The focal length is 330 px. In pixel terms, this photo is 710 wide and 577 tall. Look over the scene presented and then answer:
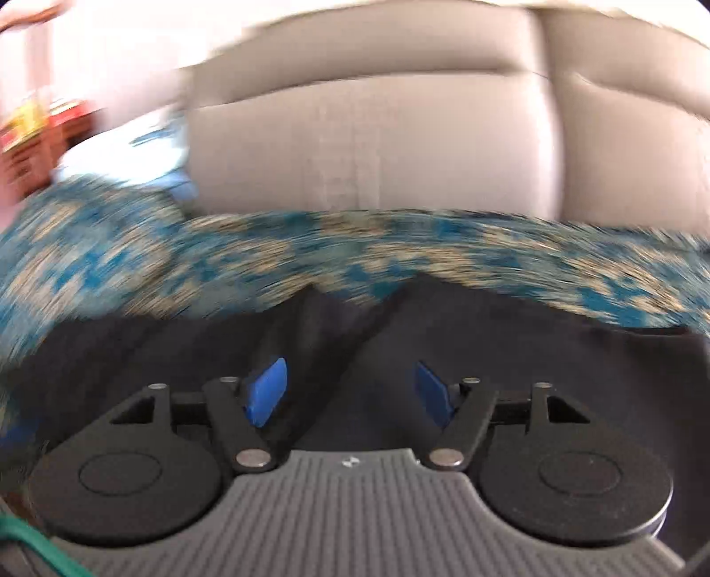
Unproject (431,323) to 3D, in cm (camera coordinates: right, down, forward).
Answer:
(6.1, 3.1, 24.4)

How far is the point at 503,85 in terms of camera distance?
0.397 meters

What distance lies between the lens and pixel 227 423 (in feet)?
0.223

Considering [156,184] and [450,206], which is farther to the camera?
[156,184]

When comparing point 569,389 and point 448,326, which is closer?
point 569,389

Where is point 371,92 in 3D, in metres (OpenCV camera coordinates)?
(0.030, -0.285, 0.442)

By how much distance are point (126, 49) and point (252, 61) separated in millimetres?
816

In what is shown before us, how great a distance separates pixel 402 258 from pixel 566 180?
11.91 inches

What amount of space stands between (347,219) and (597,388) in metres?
0.385

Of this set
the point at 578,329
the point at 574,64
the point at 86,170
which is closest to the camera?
the point at 578,329

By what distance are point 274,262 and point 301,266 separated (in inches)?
1.67

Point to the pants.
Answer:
(555, 377)

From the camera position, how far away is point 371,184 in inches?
18.62

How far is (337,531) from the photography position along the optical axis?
4.0cm

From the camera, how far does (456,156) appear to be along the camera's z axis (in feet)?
1.420

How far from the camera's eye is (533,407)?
0.072 meters

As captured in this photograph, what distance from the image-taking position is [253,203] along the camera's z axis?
542 mm

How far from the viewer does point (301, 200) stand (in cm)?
51.2
